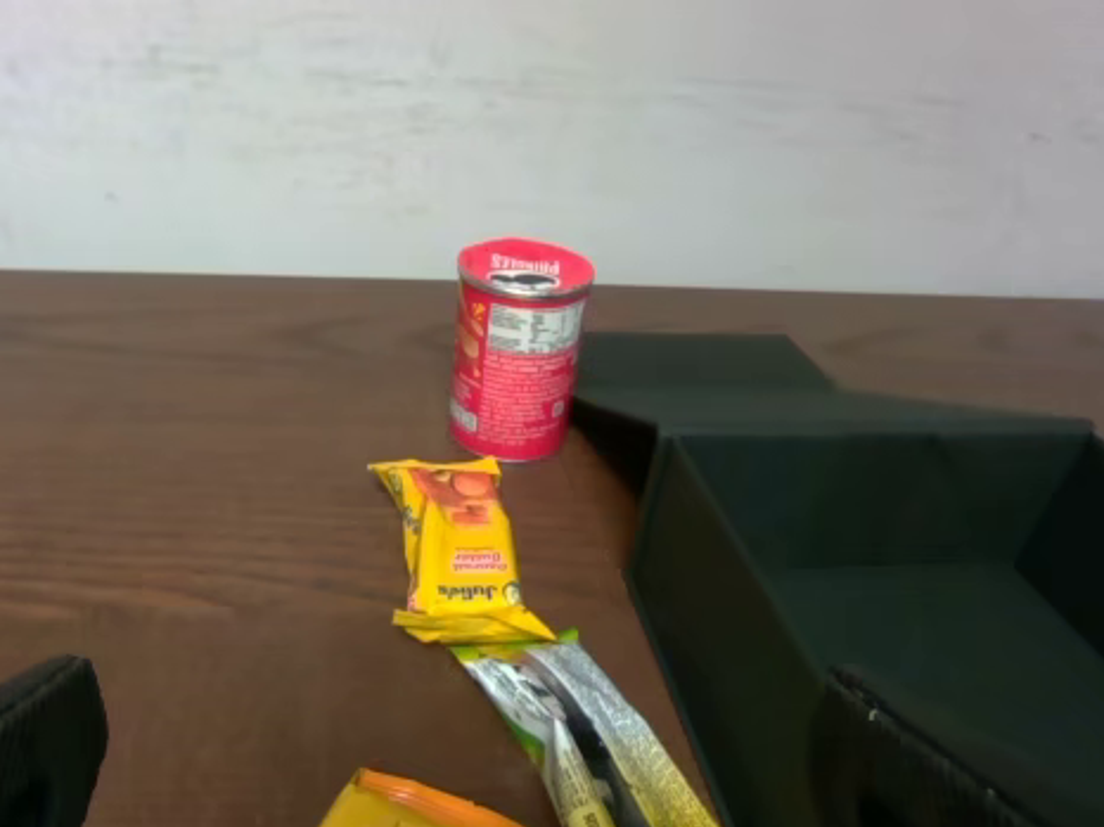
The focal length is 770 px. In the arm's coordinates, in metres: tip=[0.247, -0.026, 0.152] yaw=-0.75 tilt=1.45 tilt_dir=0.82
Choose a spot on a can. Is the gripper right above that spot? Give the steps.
Can: at (515, 349)
Going straight down, the gripper lands: below the picture
Gap right in the picture ≈ 0.038 m
Gap up in the picture ≈ 0.283 m
Picture right, in the arm's axes = (cos(yaw), sin(yaw)) = (cos(-0.75), sin(-0.75)) = (0.732, -0.682)
Picture up, in the arm's axes = (-sin(yaw), cos(yaw)) = (0.682, 0.732)
Move = gap right × picture right + gap up × picture up = 0.038 × (0.732, -0.682) + 0.283 × (0.682, 0.732) = (0.221, 0.181) m
Target = tip + move = (0.247, -0.026) + (0.221, 0.181) = (0.468, 0.155) m
Length of the move = √(0.221² + 0.181²) = 0.286 m
Lined up (within 0.02 m)? 0.286 ≥ 0.02, so no
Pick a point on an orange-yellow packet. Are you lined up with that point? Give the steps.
Orange-yellow packet: at (408, 816)
Going straight down, the gripper lands: below the picture
Gap right in the picture ≈ -0.002 m
Gap up in the picture ≈ 0.067 m
Picture right, in the arm's axes = (cos(yaw), sin(yaw)) = (cos(-0.75), sin(-0.75)) = (0.732, -0.682)
Picture up, in the arm's axes = (-sin(yaw), cos(yaw)) = (0.682, 0.732)
Move = gap right × picture right + gap up × picture up = -0.002 × (0.732, -0.682) + 0.067 × (0.682, 0.732) = (0.044, 0.050) m
Target = tip + move = (0.247, -0.026) + (0.044, 0.050) = (0.291, 0.024) m
Length of the move = √(0.044² + 0.050²) = 0.067 m
Lined up (within 0.02 m)? 0.067 ≥ 0.02, so no
